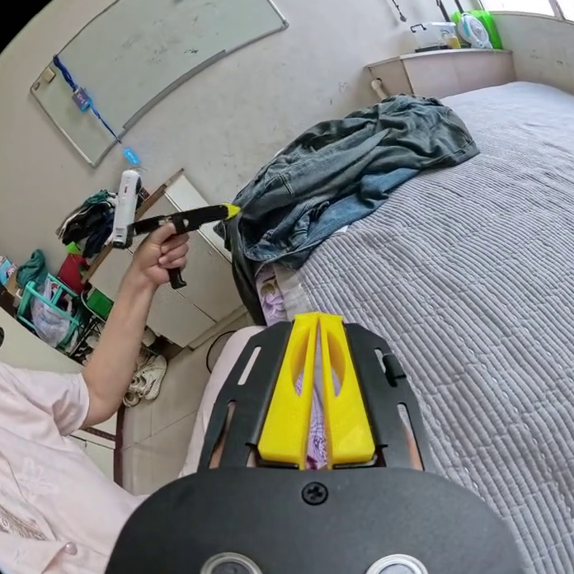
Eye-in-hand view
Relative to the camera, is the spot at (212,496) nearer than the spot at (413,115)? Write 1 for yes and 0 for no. 1
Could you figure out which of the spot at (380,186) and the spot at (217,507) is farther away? spot at (380,186)
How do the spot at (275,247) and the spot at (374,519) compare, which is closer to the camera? spot at (374,519)
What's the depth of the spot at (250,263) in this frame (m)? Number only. 0.419
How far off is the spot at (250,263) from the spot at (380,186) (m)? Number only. 0.265
